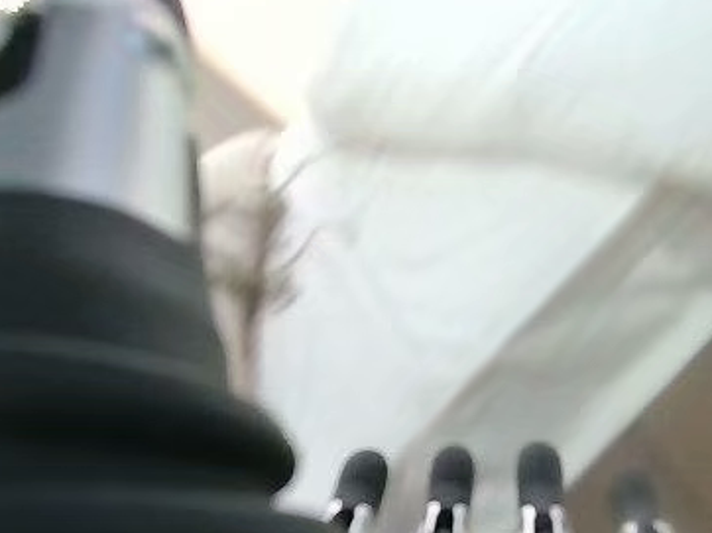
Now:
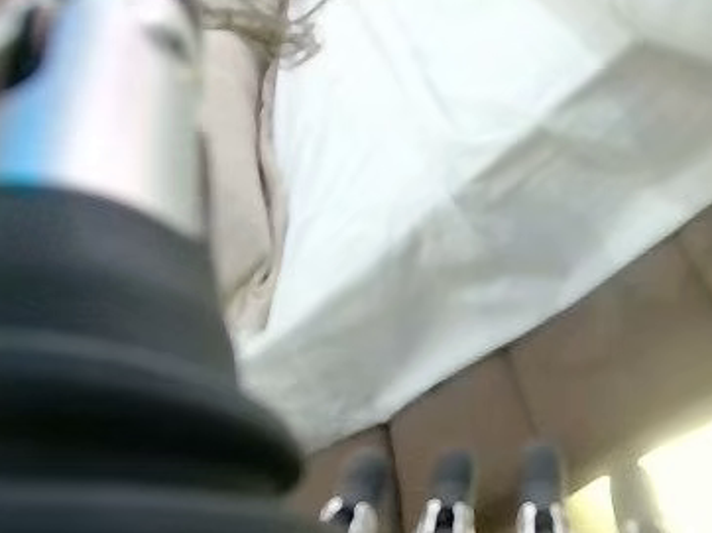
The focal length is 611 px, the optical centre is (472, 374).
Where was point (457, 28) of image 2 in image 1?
[416, 273]
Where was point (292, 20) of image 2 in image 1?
[269, 275]
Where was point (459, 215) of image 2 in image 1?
[441, 427]
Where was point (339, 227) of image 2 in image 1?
[331, 450]
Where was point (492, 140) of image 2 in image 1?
[461, 362]
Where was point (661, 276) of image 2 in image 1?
[630, 455]
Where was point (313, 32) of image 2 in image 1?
[289, 283]
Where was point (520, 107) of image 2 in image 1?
[480, 333]
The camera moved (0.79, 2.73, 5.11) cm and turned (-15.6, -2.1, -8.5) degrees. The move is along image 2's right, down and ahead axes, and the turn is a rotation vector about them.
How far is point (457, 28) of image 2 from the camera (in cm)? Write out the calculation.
Match in image 1: (416, 273)
Lens distortion: too large to triangulate
Depth ≈ 66.8 cm
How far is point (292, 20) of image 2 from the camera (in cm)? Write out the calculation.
Match in image 1: (269, 275)
Lens distortion: too large to triangulate
Depth ≈ 97.2 cm
